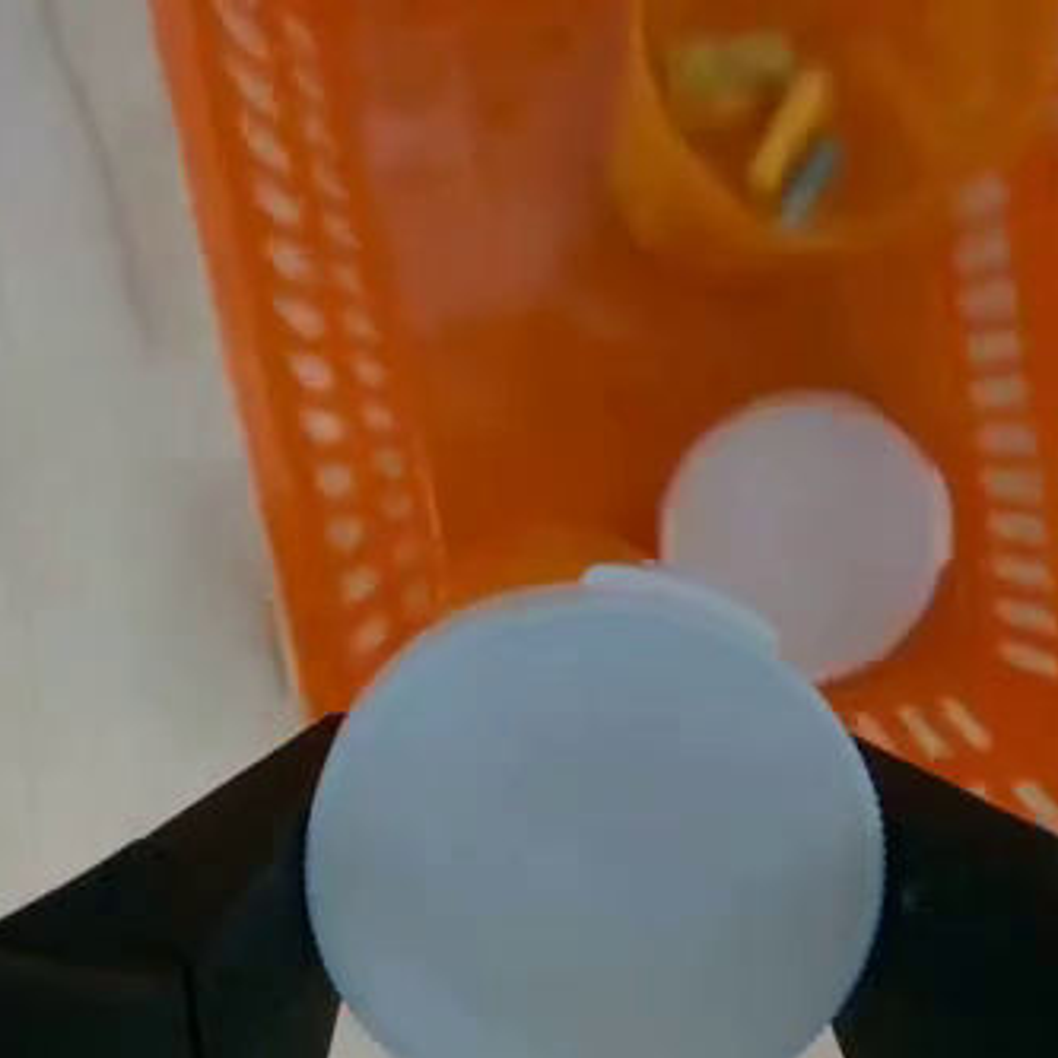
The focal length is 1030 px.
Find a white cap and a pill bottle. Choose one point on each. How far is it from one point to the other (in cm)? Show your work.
White cap: pixel (805, 522), depth ≈ 16.2 cm
Pill bottle: pixel (592, 843), depth ≈ 7.9 cm
Gap in the image plane ≈ 5.1 cm
Depth gap = 16.2 - 7.9 = 8.3 cm
Total distance = √(gap in the image plane² + depth gap²) = √(5.1² + 8.3²) = 9.7 cm
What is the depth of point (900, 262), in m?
0.159
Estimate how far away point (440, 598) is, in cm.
16.5
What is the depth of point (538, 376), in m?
0.166
